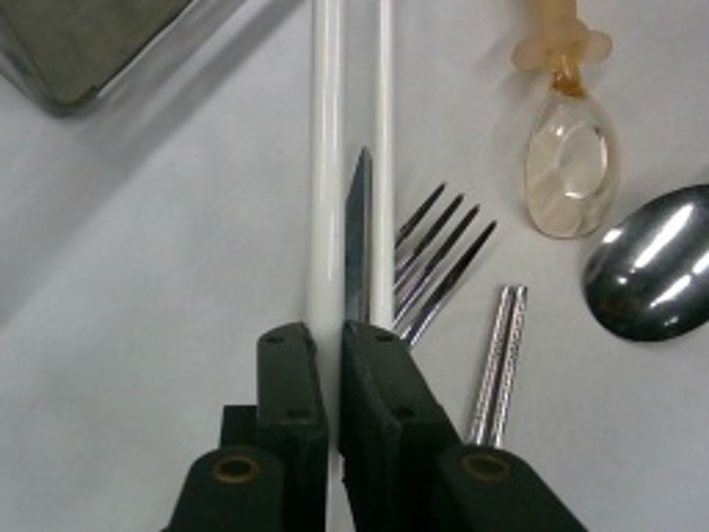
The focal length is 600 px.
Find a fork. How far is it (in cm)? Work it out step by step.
Pixel: (423, 296)
Endpoints: (396, 244), (456, 284)
Span in pixels = sqrt((456 - 396)^2 + (284 - 244)^2) = 72 px
Real span ≈ 2.1 cm
Depth = focal length * real span / span in pixels = 600 * 2.1 / 72 = 17.5 cm
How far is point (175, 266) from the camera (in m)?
0.172
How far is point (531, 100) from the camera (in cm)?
18.4
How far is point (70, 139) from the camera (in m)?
0.175
